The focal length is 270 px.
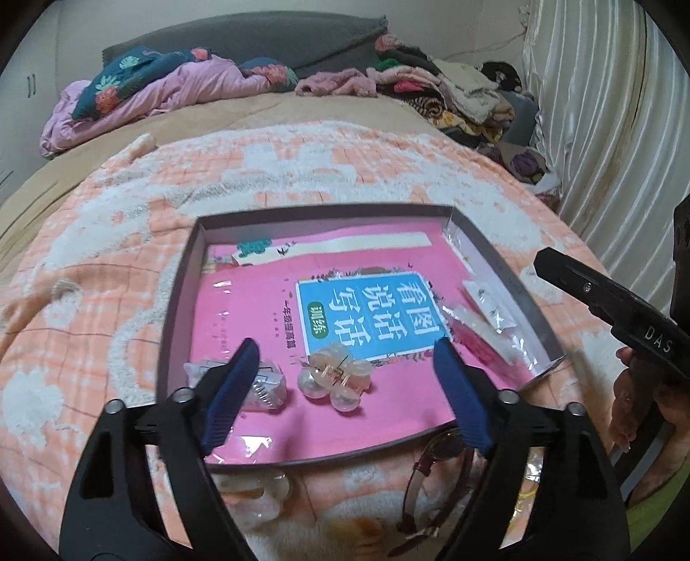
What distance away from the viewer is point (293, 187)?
369 mm

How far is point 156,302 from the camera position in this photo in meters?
0.200

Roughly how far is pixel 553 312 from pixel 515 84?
2.026m

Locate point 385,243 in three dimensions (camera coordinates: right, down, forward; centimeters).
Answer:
(4.6, -3.5, 29.4)

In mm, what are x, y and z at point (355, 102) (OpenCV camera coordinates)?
(49, -778, 1013)

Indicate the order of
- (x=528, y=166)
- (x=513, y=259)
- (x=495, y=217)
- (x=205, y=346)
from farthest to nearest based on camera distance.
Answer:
(x=528, y=166), (x=495, y=217), (x=513, y=259), (x=205, y=346)

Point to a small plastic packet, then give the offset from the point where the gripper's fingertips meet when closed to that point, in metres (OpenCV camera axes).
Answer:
(263,381), offset (-0.050, 0.031, 0.019)

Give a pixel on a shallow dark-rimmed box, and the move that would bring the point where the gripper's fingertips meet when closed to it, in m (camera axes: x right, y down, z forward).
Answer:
[181,276], offset (-0.134, -0.034, 0.059)

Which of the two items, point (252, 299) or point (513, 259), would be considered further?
point (513, 259)

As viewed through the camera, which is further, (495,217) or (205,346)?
(495,217)

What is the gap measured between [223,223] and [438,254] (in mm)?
239

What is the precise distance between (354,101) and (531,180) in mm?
1024

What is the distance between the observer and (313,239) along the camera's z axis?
28.4 cm

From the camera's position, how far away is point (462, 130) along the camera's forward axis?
53.09 inches

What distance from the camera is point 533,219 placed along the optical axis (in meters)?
0.403

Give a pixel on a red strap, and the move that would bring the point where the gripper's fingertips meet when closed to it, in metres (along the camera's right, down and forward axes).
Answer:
(436, 470), offset (0.064, 0.101, 0.010)

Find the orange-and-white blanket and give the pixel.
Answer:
(108,258)

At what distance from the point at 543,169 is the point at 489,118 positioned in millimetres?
477

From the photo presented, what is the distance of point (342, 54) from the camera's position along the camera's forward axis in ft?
4.509

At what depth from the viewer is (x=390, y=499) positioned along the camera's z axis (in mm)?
125

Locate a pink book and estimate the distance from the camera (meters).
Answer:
(258,311), 0.211 meters

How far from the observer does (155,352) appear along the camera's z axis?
0.557 feet
